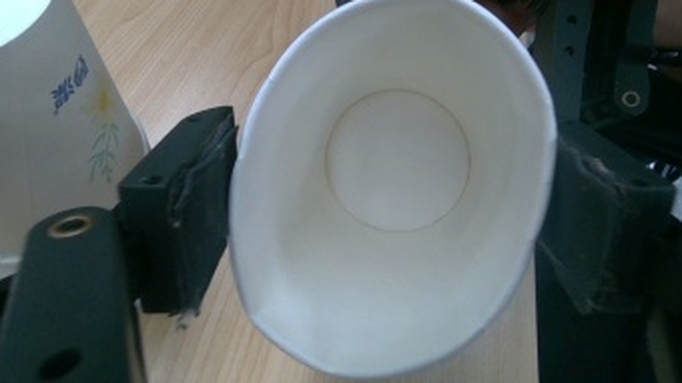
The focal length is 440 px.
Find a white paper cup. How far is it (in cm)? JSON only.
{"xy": [394, 169], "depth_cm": 11.9}
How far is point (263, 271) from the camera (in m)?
0.093
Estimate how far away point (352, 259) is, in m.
0.107
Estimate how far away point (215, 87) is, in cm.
31.2
